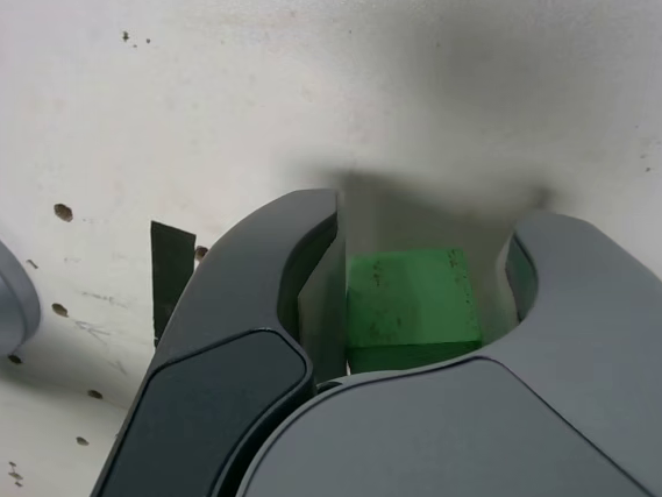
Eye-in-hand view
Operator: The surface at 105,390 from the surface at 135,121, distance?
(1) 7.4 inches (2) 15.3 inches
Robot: 1
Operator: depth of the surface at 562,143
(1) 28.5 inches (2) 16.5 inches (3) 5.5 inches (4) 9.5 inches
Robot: 3
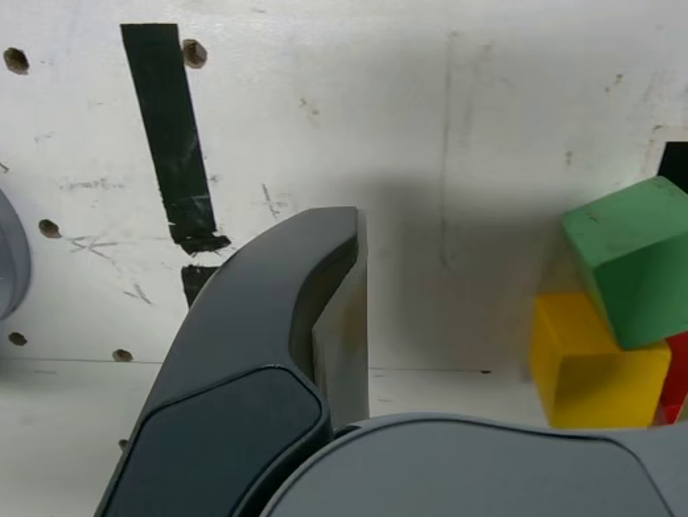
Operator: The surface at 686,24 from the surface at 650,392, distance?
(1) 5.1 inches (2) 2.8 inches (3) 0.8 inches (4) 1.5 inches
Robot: 1
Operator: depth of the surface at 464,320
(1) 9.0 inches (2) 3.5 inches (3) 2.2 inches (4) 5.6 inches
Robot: 1
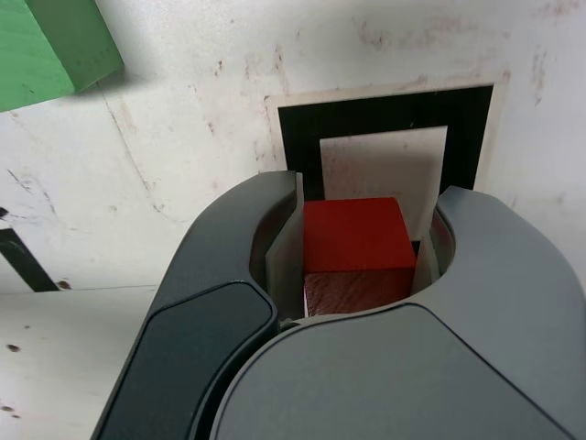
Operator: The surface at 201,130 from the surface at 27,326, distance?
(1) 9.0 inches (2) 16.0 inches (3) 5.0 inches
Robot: 1
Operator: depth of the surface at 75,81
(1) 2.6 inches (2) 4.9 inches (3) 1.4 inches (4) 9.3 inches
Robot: 2
